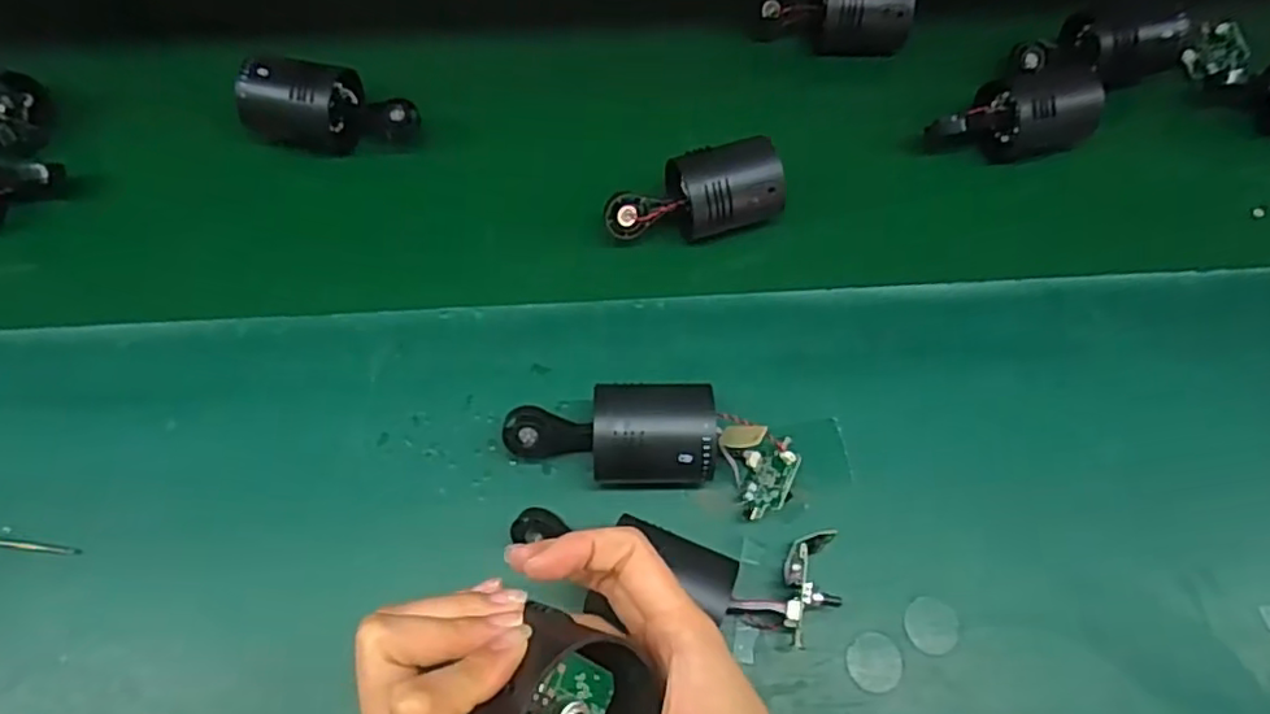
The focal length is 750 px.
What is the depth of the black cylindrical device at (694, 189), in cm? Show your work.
Endpoints: (603, 222), (784, 171)
Real size ≈ 12.6 cm
Apparent size = √((784 - 603)² + (222 - 171)²) = 188 px
Distance from the camera = focal length · real size / apparent size = 750 · 12.6 / 188 = 50.3 cm
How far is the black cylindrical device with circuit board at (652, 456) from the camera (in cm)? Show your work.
Endpoints: (509, 411), (795, 482)
Real size ≈ 16.3 cm
Apparent size = √((795 - 509)² + (482 - 411)²) = 295 px
Distance from the camera = focal length · real size / apparent size = 750 · 16.3 / 295 = 41.4 cm
